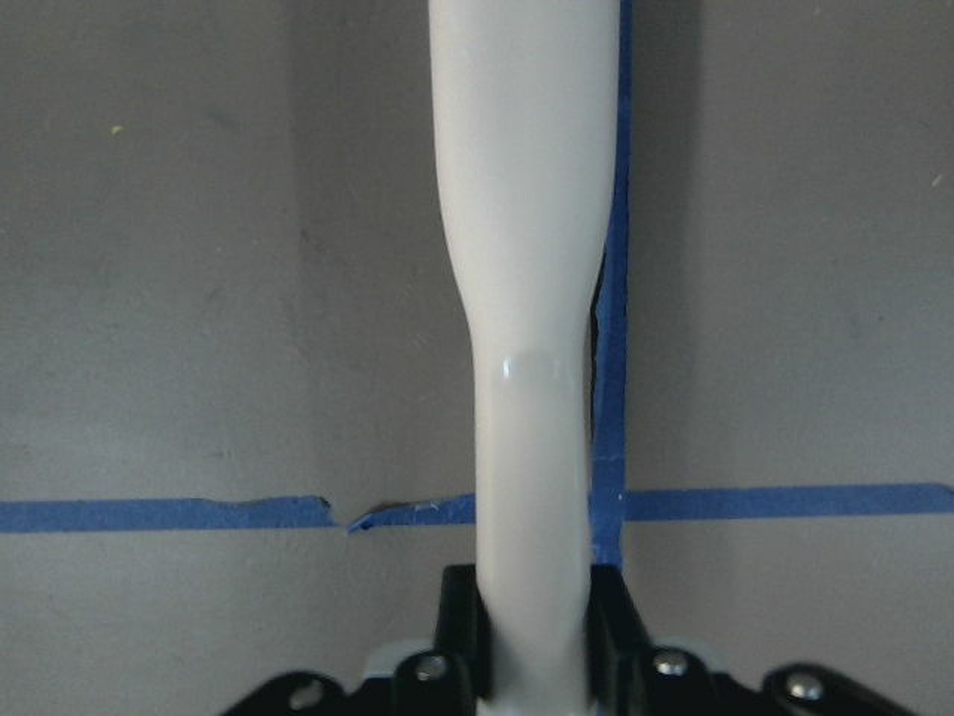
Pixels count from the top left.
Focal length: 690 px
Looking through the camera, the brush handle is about 5.4 inches away.
